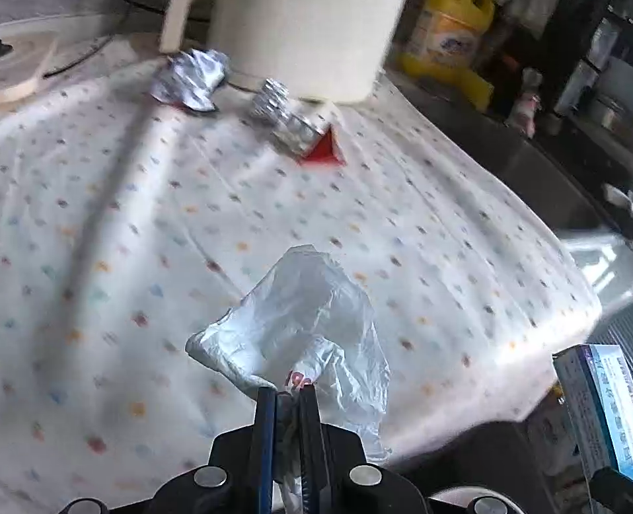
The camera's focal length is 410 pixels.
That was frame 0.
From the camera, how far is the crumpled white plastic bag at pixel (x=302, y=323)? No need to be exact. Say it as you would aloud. fourteen centimetres
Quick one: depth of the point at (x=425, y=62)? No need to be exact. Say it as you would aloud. sixty-seven centimetres
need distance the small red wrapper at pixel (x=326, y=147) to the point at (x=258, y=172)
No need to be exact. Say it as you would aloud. seven centimetres
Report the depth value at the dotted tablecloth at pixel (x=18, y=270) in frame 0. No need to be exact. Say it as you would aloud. nineteen centimetres
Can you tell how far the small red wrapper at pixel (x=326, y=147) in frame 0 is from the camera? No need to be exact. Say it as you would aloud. thirty-five centimetres
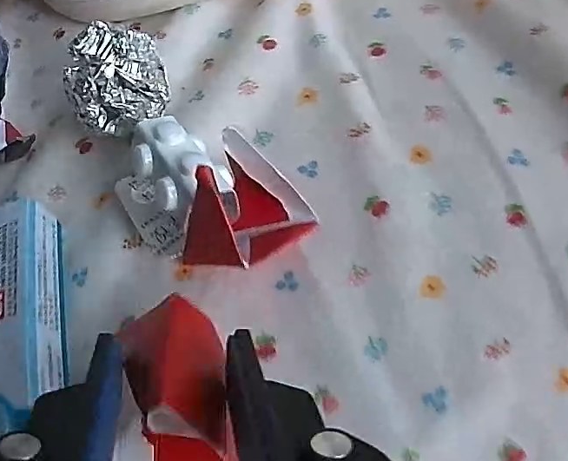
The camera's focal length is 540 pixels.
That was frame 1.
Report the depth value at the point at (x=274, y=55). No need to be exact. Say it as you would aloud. twenty-one centimetres
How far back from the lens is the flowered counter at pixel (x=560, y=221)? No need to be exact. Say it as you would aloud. sixteen centimetres
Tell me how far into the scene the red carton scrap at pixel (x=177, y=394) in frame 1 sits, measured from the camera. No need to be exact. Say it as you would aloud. eleven centimetres
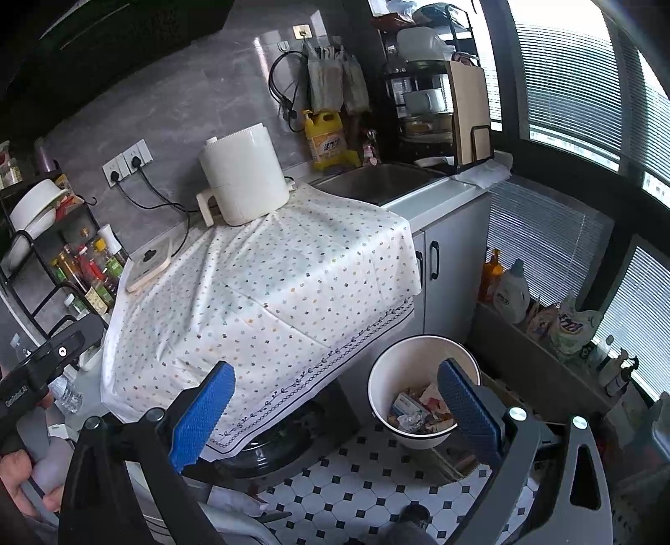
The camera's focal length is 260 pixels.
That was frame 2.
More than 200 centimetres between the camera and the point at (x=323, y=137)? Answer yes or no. no
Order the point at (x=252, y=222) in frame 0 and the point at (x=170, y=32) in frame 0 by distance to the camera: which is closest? the point at (x=252, y=222) in frame 0
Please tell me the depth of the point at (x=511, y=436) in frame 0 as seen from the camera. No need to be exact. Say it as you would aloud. ninety centimetres
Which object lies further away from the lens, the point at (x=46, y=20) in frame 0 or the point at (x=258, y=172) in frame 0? the point at (x=46, y=20) in frame 0
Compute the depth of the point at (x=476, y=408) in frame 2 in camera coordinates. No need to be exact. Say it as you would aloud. seven centimetres
